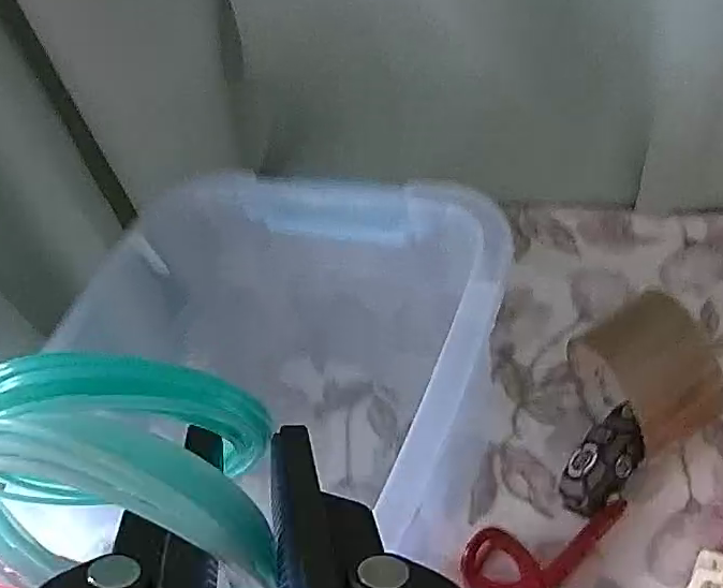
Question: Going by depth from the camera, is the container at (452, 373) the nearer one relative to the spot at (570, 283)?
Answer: Yes

